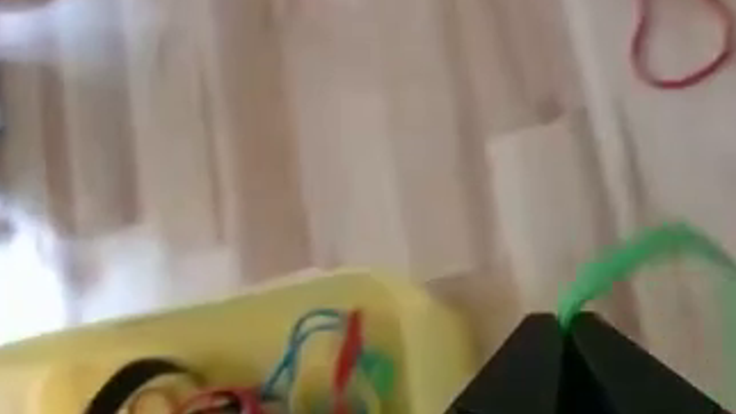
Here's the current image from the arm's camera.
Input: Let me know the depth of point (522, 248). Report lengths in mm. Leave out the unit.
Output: 282
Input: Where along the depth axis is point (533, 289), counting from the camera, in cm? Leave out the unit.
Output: 27.7
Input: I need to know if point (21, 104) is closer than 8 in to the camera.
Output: No.
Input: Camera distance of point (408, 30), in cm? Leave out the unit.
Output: 32.4
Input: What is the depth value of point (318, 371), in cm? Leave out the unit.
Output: 29.3
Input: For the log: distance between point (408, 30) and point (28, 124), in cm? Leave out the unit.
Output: 22.7
